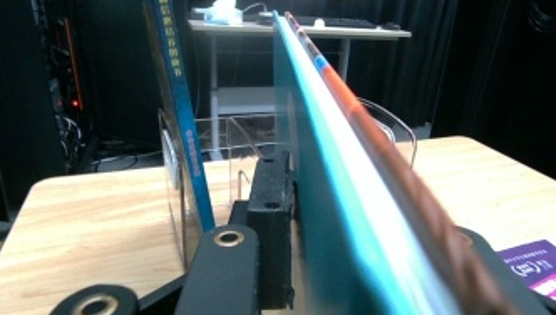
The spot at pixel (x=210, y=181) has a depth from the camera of 0.54 m.
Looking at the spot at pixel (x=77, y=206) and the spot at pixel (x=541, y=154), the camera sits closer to the spot at pixel (x=77, y=206).
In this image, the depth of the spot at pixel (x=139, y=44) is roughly 1.69 m.
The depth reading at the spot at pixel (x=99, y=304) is 0.06 m.
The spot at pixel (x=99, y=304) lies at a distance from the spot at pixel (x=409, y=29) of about 2.71 m.
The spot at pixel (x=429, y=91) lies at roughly 2.72 m from the camera.
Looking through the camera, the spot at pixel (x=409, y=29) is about 2.45 m away.
